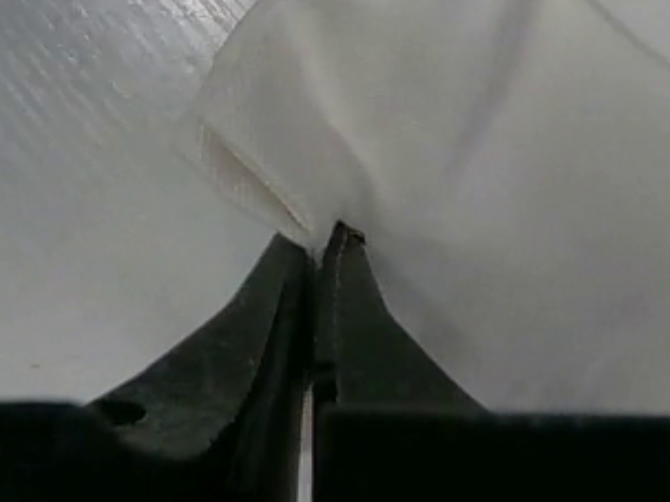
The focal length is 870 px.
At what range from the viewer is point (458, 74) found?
139 millimetres

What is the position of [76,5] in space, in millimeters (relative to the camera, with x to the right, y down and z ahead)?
(-44, -42, 145)

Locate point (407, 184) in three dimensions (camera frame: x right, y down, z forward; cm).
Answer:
(1.2, -1.1, 14.8)

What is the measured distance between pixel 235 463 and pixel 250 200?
0.10 metres

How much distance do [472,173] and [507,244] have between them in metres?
0.01

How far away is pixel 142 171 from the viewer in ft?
0.51

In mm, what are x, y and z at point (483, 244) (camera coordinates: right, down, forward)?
(25, -1, 149)

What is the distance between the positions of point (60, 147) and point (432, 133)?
0.217 ft

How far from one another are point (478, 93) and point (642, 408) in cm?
6.3

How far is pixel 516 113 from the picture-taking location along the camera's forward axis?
14.0cm

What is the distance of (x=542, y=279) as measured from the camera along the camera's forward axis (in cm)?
15.0

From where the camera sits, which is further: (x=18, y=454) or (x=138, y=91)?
(x=138, y=91)

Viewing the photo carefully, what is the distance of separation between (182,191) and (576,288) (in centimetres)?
7.0

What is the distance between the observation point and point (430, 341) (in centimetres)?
15.7

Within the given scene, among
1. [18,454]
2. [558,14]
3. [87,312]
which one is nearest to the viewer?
[18,454]

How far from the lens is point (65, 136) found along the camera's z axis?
15.4cm

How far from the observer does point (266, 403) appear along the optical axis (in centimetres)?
8.1

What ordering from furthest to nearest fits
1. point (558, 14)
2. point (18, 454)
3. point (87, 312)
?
point (87, 312)
point (558, 14)
point (18, 454)

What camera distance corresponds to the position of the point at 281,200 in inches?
5.97

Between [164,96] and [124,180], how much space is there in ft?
0.06

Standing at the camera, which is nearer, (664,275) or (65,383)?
(664,275)

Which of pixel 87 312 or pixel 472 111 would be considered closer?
pixel 472 111

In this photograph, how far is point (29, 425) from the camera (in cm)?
3.6
